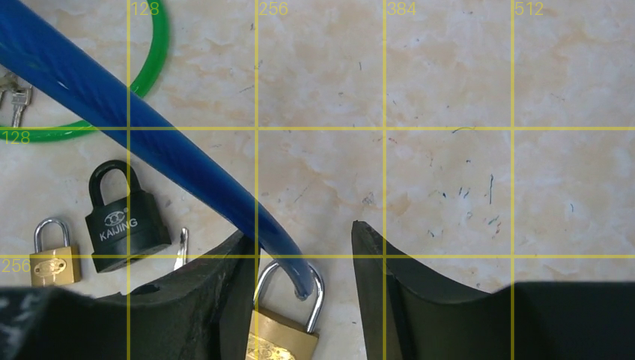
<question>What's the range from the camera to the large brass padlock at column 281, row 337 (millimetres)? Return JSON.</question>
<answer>{"value_mm": 244}</answer>
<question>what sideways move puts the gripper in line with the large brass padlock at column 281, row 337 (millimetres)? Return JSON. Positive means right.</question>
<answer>{"right_mm": -24}</answer>
